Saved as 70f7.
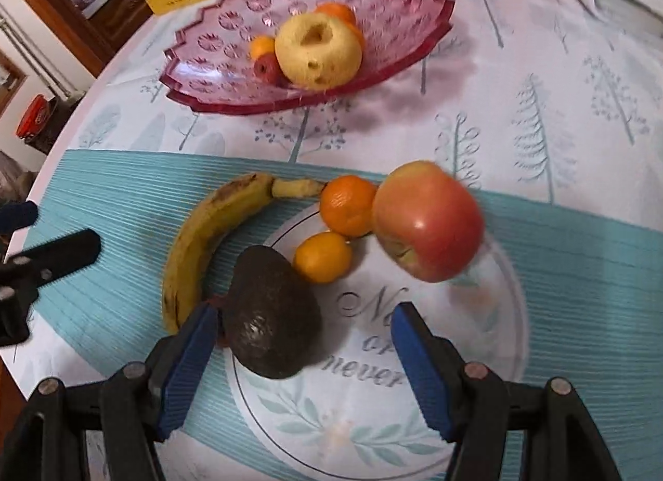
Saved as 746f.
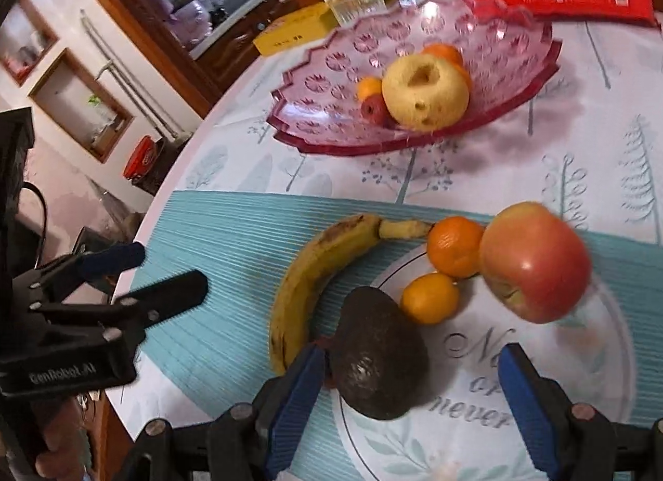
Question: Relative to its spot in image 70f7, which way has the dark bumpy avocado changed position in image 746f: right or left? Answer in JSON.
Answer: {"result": "right"}

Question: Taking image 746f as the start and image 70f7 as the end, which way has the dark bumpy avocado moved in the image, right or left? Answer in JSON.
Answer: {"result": "left"}

